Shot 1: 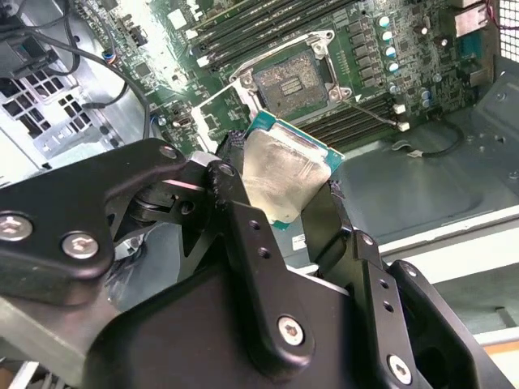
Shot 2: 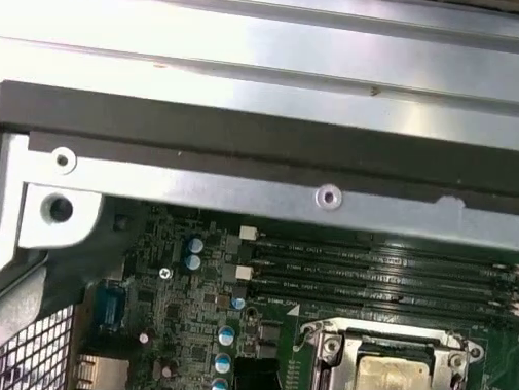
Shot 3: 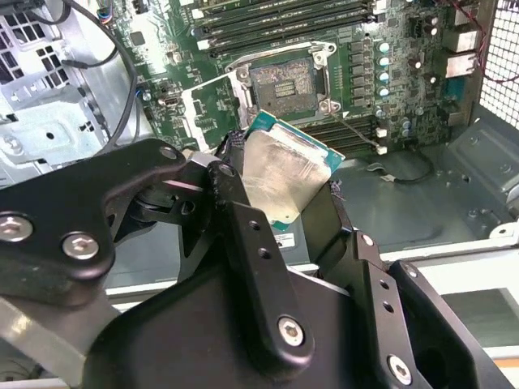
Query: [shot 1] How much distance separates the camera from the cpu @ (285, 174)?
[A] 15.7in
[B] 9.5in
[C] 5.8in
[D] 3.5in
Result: C
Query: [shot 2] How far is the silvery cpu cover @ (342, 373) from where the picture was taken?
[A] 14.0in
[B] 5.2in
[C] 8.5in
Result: C
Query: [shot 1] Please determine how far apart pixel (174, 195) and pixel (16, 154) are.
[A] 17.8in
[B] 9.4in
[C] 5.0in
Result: B
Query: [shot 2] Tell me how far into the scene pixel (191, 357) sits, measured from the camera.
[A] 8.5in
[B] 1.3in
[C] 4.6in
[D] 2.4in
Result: A
